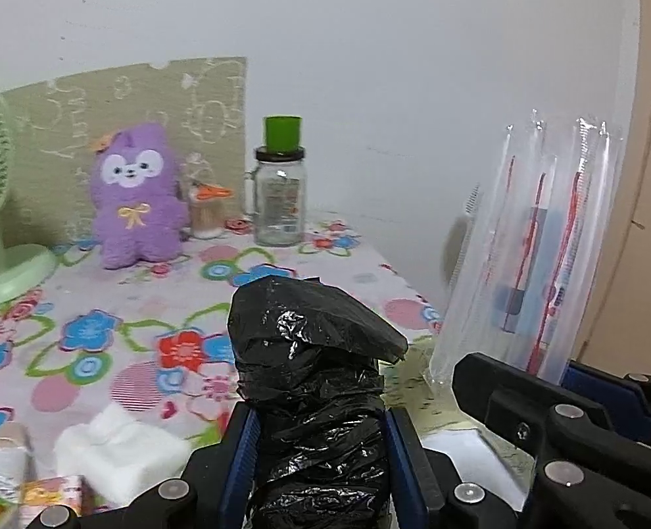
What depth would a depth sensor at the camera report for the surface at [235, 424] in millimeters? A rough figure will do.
99mm.
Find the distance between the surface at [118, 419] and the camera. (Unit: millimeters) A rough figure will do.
260mm.
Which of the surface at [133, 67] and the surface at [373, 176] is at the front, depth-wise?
The surface at [133, 67].
